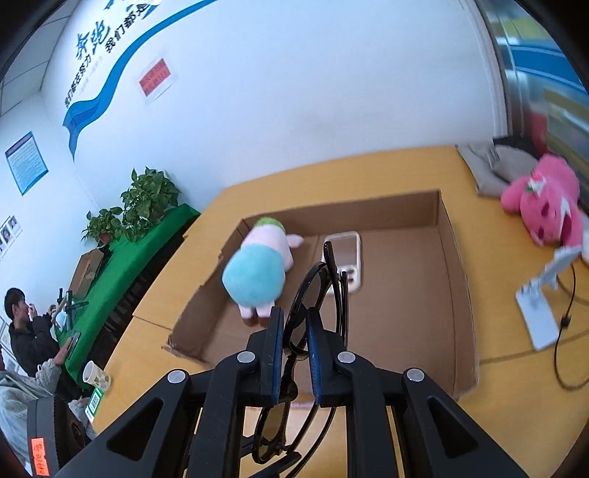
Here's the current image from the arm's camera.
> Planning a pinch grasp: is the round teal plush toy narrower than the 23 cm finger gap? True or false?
true
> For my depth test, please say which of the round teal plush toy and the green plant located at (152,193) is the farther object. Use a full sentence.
Out of the round teal plush toy and the green plant located at (152,193), the one further from the camera is the green plant.
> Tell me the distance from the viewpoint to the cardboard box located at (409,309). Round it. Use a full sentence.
The distance between the camera and the cardboard box located at (409,309) comes out to 30 cm.
